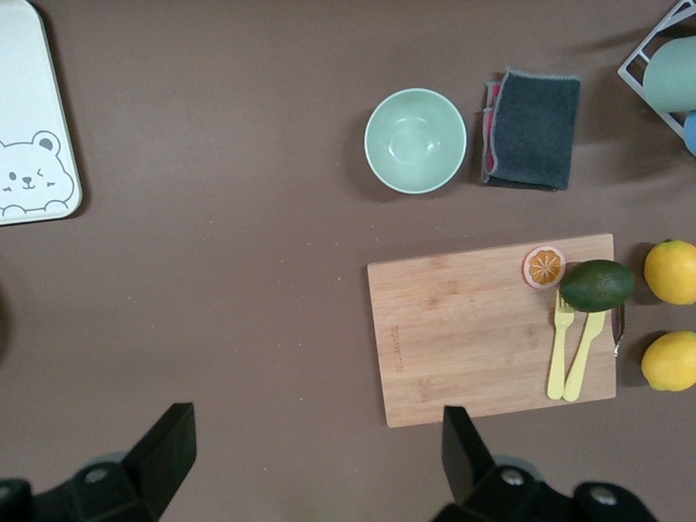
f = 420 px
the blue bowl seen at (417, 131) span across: 119 millimeters.
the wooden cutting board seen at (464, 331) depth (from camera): 571 millimeters.
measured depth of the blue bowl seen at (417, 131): 526 millimeters.
